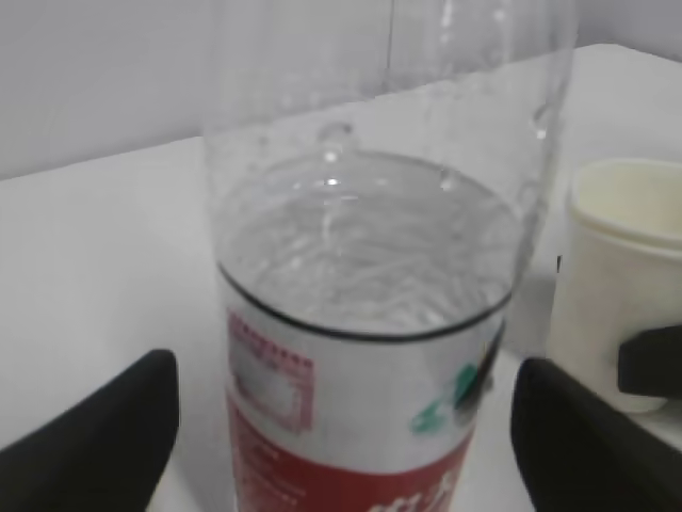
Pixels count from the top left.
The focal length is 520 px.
What's the range from the camera to the spot at column 551, row 427? around 101 mm
Tell me the distance between the camera and the cup at column 618, row 277. Write 'N/A' for anything that's not in the picture. around 190 mm
How far from the camera would you say the spot at column 126, row 320 is? around 247 mm
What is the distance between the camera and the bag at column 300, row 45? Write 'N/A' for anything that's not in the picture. N/A
